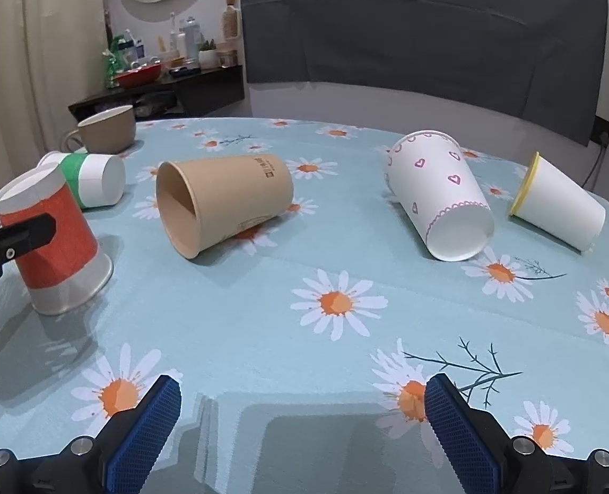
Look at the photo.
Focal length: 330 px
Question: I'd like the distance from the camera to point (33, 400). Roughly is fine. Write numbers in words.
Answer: five inches

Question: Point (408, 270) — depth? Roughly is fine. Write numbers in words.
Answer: nine inches

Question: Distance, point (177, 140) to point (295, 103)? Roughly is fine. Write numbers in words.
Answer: twenty-seven inches

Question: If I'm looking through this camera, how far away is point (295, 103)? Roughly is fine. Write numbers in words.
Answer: forty-one inches

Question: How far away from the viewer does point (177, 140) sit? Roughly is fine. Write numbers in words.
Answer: nineteen inches

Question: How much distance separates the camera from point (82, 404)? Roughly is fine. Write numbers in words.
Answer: five inches

